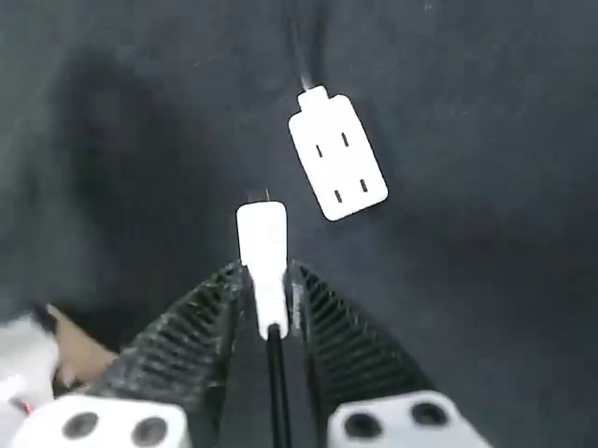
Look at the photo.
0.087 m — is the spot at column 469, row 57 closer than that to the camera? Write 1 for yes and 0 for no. 0
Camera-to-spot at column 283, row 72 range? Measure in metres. It's roughly 0.202 m from the lens.
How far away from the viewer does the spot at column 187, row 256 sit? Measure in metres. About 0.224 m from the camera.
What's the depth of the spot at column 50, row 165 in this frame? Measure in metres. 0.223 m from the camera.
